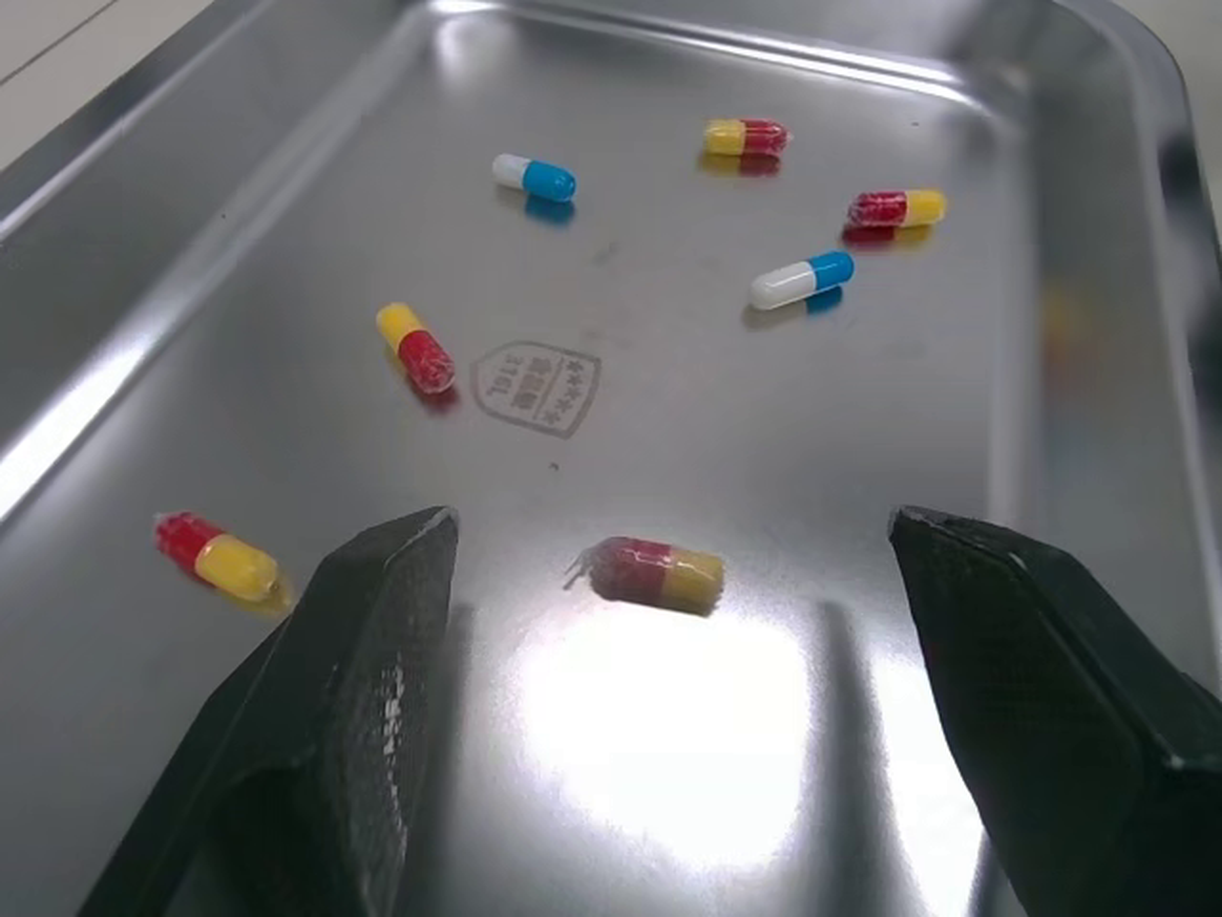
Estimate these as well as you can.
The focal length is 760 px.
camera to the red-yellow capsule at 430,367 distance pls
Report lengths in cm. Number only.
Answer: 13.7
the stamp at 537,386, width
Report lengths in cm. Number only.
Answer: 2.4
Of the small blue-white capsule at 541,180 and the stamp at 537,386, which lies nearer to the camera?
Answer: stamp
